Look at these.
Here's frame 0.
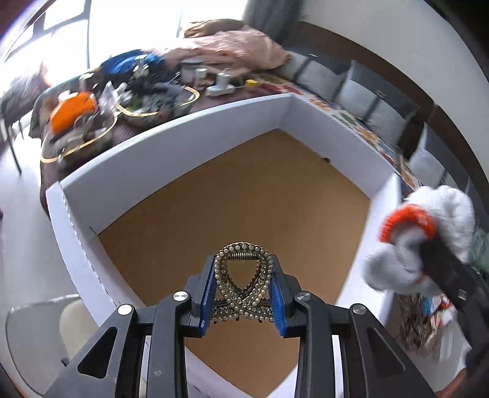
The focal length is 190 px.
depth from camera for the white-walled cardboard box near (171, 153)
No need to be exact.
The z-distance from the camera to the white-walled cardboard box near (171, 153) is 0.22 m.

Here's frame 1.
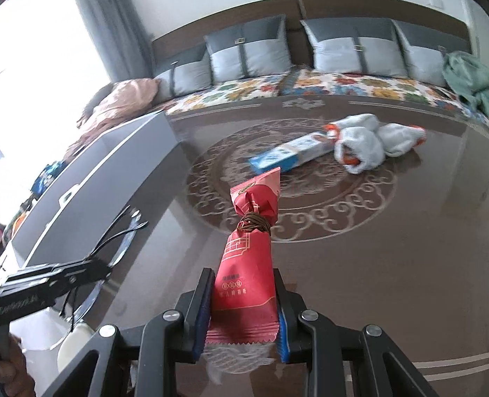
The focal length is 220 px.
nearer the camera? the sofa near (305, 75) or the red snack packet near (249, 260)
Of the two, the sofa near (305, 75) and the red snack packet near (249, 260), the one nearest the camera is the red snack packet.

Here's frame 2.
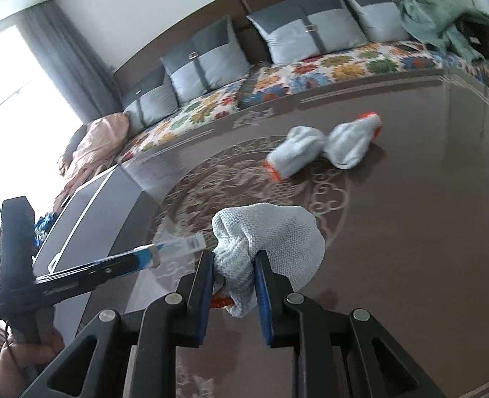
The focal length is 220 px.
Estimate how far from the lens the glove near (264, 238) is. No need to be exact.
From the lens, the glove near (264, 238) is about 0.12 m away.

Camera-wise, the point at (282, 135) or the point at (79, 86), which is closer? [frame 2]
Between the point at (79, 86) and the point at (282, 135), the nearer to the camera turns out to be the point at (282, 135).

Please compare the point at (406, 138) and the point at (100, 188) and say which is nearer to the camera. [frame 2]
Comparing the point at (406, 138) with the point at (100, 188), the nearer to the camera is the point at (406, 138).

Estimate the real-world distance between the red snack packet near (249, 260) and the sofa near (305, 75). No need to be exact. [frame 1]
Measured point to point, the red snack packet near (249, 260) and the sofa near (305, 75) are 1.23 m apart.

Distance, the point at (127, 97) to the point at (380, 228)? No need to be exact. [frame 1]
The straight-line distance between the point at (127, 97) and the point at (380, 228) is 1.65 m.

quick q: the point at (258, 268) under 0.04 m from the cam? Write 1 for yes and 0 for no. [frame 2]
0

